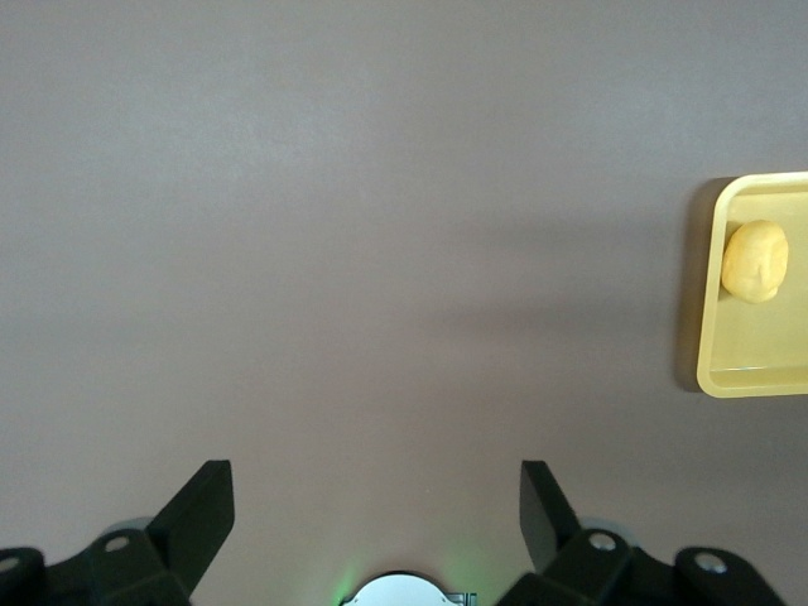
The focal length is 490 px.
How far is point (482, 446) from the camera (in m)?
0.62
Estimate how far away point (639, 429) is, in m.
0.62
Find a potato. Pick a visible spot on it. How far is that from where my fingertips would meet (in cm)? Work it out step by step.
Where the fingertips would meet: at (377, 493), depth ≈ 16.4 cm
Potato: at (754, 261), depth ≈ 51.1 cm
Ahead = object depth - fingertip depth = 51.1 - 16.4 = 34.7 cm
Right of the fingertips ≈ 37.5 cm
Down from the fingertips ≈ -11.1 cm
Straight-line distance = √(ahead² + right² + down²) = √(34.7² + 37.5² + (-11.1)²) = 52.3 cm
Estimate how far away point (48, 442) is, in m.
0.63
